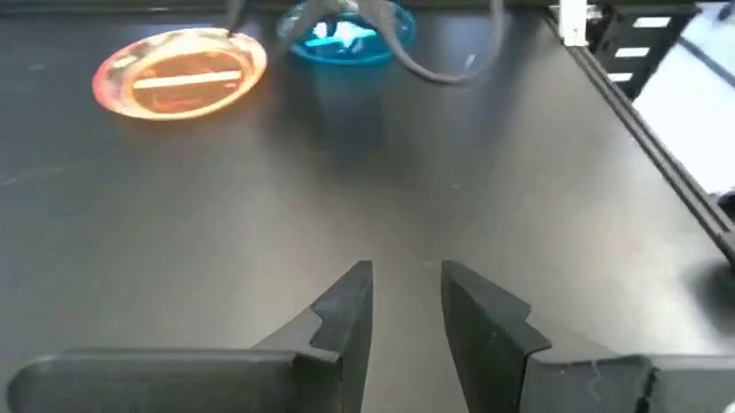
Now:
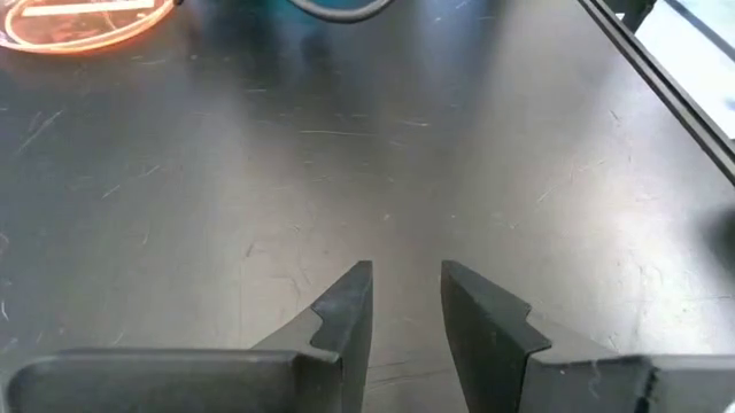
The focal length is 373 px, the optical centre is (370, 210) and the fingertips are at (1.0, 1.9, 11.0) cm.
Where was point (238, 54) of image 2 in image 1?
[307, 122]
